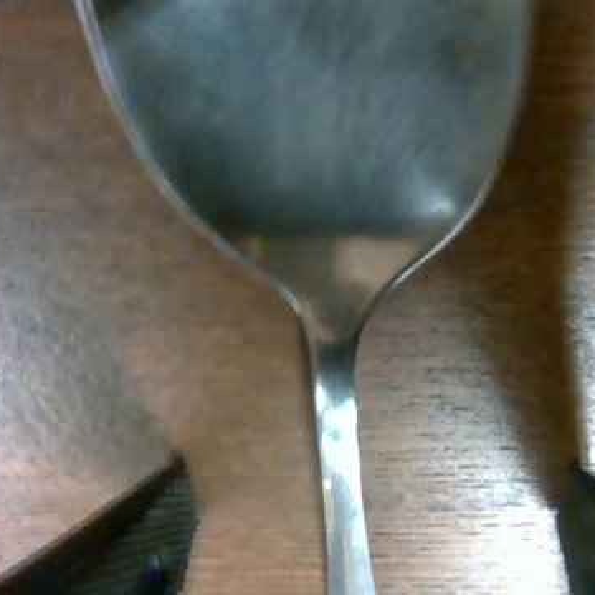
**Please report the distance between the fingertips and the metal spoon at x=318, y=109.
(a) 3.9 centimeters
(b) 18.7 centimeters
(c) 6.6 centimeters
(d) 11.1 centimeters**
c

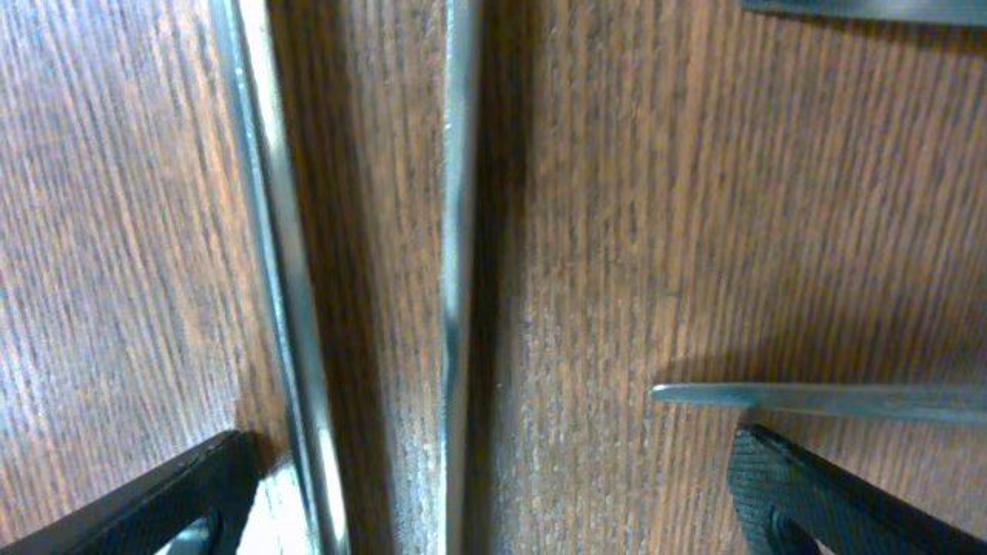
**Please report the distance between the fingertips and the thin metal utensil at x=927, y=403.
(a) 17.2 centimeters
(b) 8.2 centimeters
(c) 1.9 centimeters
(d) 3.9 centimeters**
b

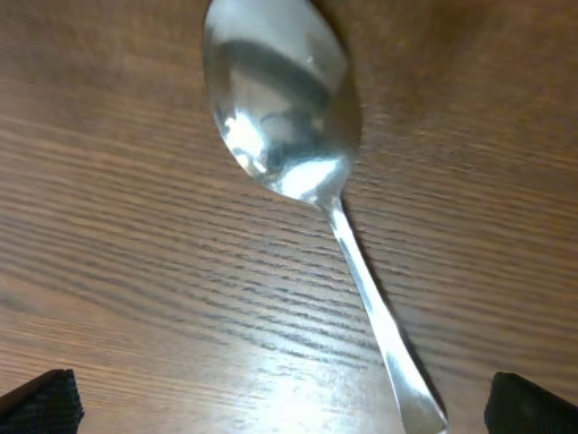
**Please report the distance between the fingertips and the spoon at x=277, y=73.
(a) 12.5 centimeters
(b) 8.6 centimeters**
b

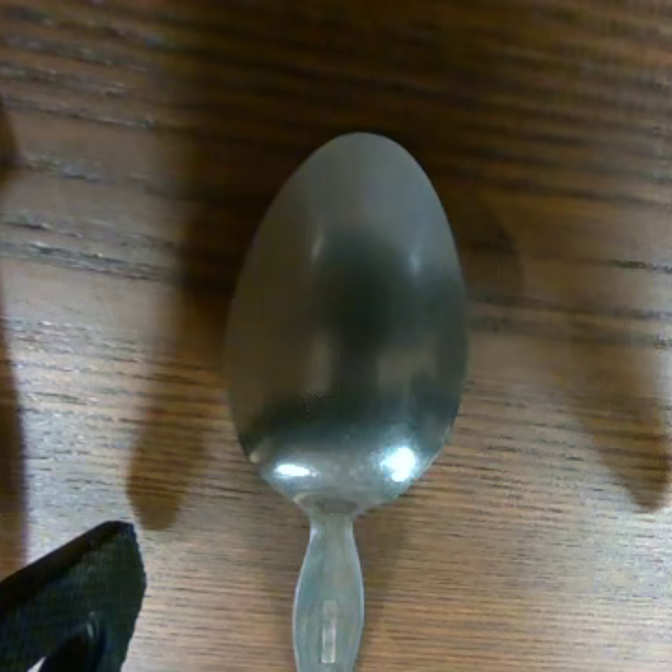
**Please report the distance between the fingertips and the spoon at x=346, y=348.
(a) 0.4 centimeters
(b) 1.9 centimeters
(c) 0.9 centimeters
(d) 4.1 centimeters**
d

